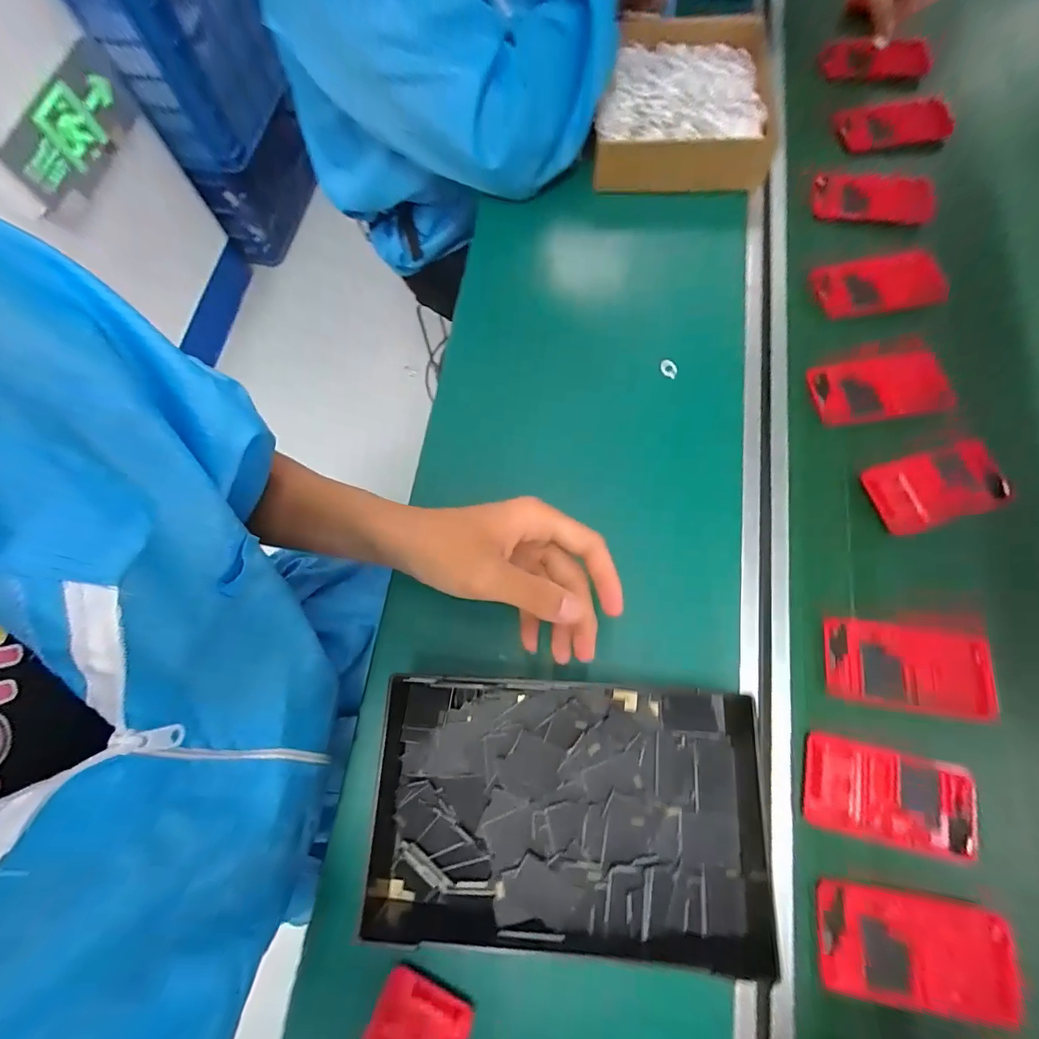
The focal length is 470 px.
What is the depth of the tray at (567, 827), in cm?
33.0
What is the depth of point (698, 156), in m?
0.501
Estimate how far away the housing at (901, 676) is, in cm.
36.4
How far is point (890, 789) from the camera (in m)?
0.333
